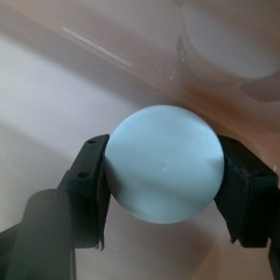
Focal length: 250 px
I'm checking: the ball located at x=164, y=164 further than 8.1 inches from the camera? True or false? false
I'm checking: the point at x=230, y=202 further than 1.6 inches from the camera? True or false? true
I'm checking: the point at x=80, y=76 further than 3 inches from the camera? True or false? true
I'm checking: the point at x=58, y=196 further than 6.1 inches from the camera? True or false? false
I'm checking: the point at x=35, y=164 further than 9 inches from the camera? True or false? false
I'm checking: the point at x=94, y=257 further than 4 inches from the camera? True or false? true
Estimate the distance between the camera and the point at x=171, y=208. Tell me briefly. Roughly 3.3 inches from the viewpoint.
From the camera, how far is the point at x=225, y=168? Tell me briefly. Somewhere near 3.4 inches.
